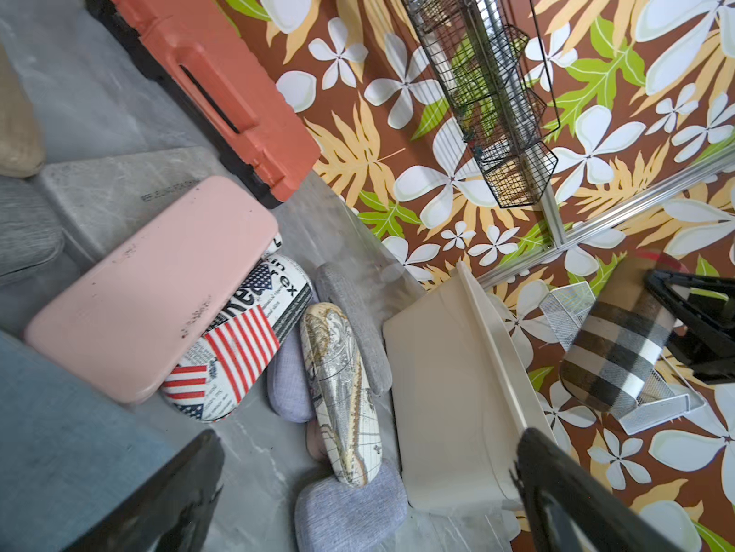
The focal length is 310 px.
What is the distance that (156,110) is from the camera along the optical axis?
0.334m

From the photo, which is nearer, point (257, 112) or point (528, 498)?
point (528, 498)

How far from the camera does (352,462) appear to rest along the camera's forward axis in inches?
10.48

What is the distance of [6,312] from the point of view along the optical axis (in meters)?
0.172

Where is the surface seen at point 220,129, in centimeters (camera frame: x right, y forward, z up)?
(-17.0, 35.6, 15.8)

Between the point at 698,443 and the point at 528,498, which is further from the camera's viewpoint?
the point at 698,443

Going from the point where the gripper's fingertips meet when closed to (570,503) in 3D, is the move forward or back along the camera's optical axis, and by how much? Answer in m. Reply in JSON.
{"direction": "back", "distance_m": 0.024}

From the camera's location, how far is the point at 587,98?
24.29 inches

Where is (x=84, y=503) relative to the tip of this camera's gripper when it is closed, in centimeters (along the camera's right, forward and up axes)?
(-12.7, 4.4, -4.6)

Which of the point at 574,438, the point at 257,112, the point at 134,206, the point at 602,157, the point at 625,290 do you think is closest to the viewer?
the point at 134,206

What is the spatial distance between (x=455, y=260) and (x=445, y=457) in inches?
24.50

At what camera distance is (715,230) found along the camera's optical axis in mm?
694

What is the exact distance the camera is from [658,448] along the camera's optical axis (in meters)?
0.586

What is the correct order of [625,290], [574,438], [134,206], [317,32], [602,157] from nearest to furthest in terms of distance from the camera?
[134,206] → [625,290] → [317,32] → [574,438] → [602,157]

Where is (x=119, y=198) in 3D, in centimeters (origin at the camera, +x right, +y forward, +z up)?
(-17.9, 22.2, 5.3)

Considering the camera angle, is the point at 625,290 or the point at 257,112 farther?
the point at 257,112

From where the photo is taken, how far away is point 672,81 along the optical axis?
0.609 metres

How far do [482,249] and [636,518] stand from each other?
888mm

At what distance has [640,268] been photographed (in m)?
0.296

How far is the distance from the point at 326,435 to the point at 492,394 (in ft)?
0.678

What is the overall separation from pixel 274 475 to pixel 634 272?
0.373 meters

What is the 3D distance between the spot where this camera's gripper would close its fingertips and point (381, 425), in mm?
359

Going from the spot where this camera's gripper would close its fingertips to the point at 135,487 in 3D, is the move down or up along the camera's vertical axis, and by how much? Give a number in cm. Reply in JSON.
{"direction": "down", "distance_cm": 5.0}

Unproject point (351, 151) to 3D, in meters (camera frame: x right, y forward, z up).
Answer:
(-0.034, 0.647, 0.246)

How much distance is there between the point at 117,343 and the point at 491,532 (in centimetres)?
66.9

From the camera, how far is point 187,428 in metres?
0.223

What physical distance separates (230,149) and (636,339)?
461 mm
